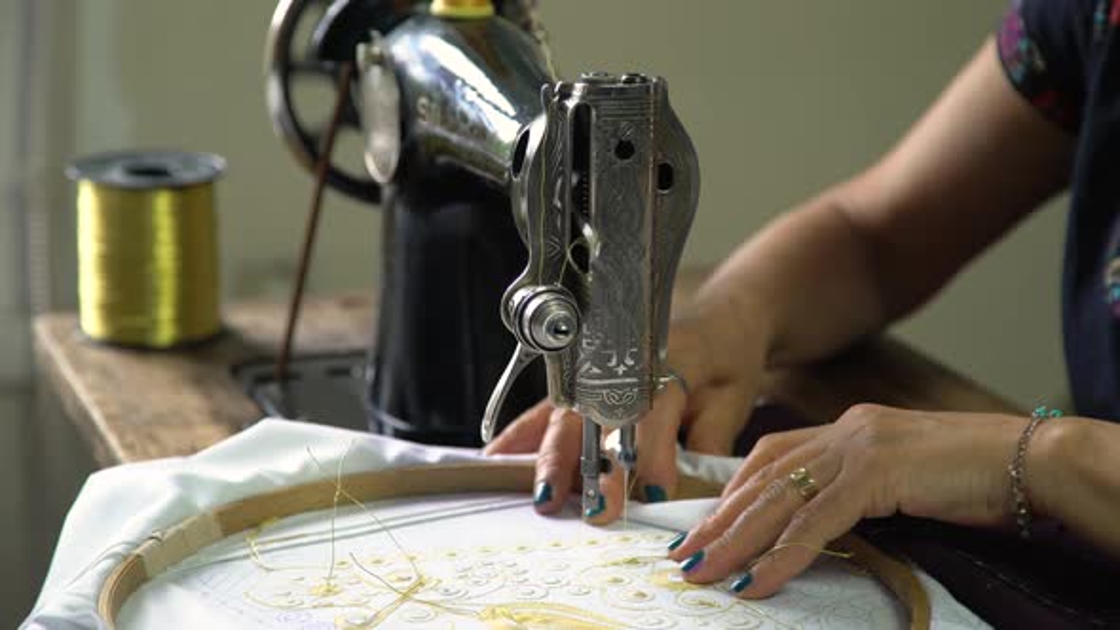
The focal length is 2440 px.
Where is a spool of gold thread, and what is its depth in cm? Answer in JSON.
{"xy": [147, 247], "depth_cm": 120.2}
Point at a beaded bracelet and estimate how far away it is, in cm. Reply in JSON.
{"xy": [1018, 471], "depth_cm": 92.9}
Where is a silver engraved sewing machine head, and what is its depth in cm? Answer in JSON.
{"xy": [600, 251], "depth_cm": 84.9}
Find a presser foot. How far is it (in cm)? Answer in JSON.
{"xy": [593, 469], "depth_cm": 88.4}
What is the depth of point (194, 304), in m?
1.236
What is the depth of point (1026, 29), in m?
1.238
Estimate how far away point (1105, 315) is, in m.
1.172
